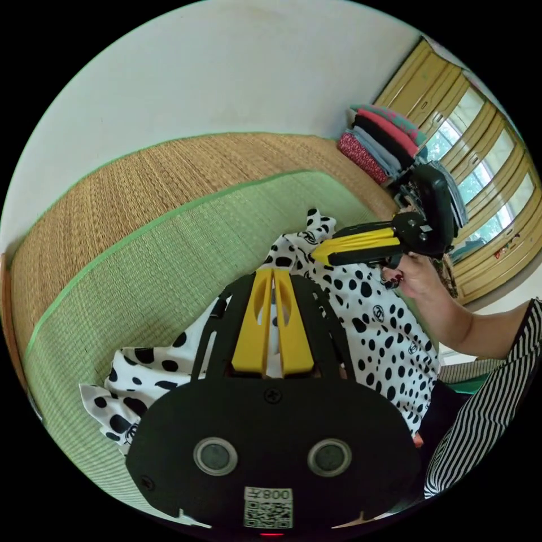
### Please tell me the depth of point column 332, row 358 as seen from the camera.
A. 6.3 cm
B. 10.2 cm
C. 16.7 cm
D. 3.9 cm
A

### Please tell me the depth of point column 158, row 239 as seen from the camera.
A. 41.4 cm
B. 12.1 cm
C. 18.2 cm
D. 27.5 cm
C

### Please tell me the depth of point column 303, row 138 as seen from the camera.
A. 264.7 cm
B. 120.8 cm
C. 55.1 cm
C

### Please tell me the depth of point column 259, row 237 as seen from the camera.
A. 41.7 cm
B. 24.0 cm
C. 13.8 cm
B

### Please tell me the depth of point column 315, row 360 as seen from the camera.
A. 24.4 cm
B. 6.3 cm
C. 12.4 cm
B

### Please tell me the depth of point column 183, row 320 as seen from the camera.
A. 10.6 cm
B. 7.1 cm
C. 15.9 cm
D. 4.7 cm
C

